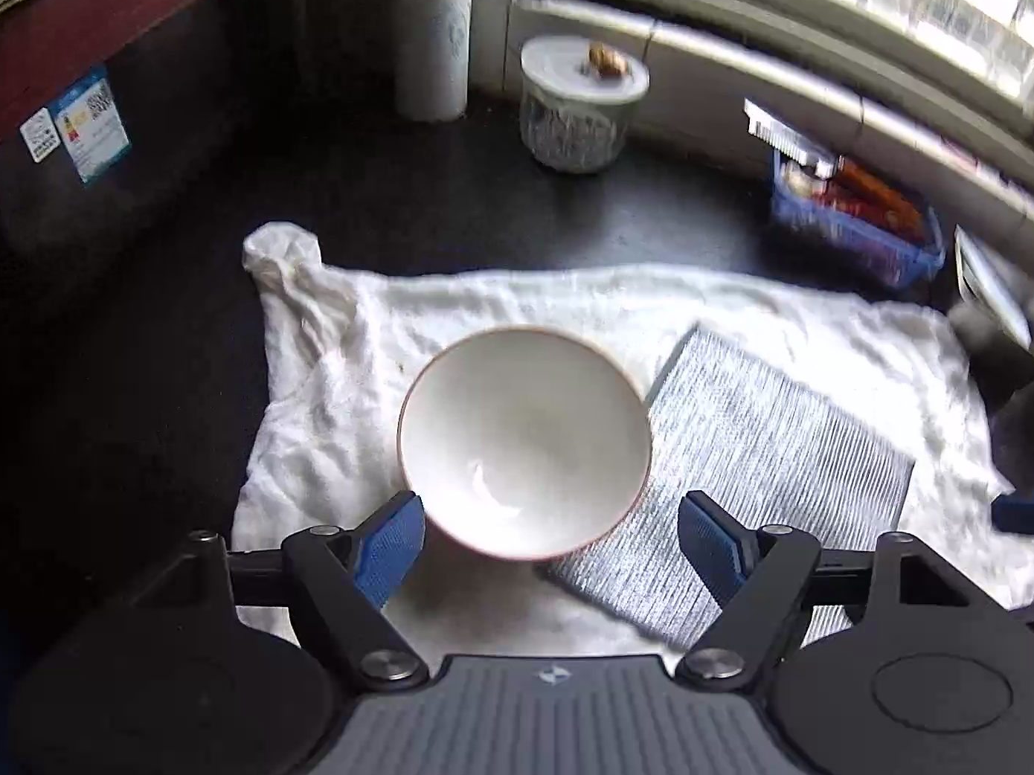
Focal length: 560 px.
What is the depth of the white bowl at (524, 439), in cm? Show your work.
Physical span ≈ 11.3 cm
Edges: (459, 340), (590, 544)
Span in pixels = √((590 - 459)² + (544 - 340)²) = 242 px
Depth = focal length · physical span / span in pixels = 560 · 11.3 / 242 = 26.1 cm
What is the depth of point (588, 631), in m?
0.254
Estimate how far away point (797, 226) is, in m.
0.401
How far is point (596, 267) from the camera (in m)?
0.388
